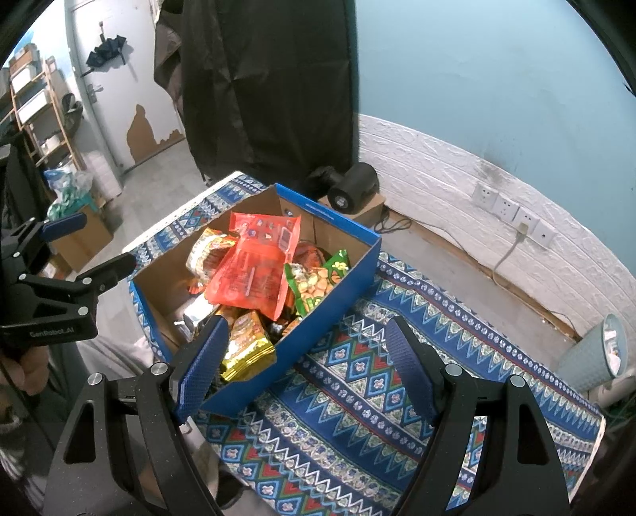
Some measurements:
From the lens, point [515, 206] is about 56.9cm away.
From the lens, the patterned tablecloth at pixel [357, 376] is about 29.0cm away.
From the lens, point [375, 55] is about 60.0cm away.
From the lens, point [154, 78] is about 71.9cm away.
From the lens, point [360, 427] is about 25.3cm away.
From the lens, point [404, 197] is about 92.4cm away.
